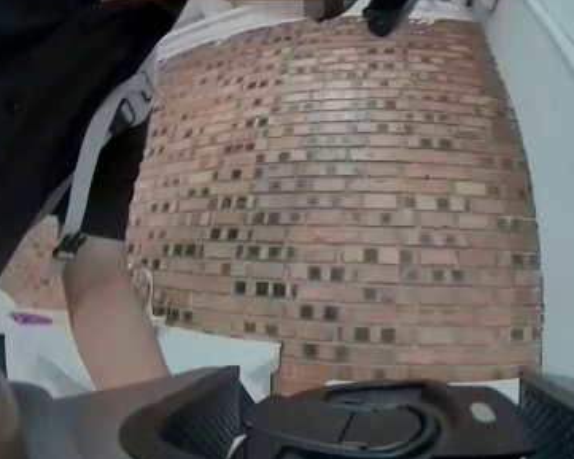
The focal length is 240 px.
For the spot at (221, 77) versus the spot at (196, 300), closer to the camera is the spot at (196, 300).
The spot at (376, 86) sits 0.863 meters from the camera.
The camera depth at the spot at (522, 342) is 0.418 meters.
From the lens, the spot at (446, 329) is about 0.530 meters away.
The spot at (380, 277) and the spot at (221, 77) are 1.255 meters apart.
The spot at (294, 343) appears at a camera distance of 0.692 meters.
The spot at (380, 277) lies at roughly 0.648 meters from the camera.
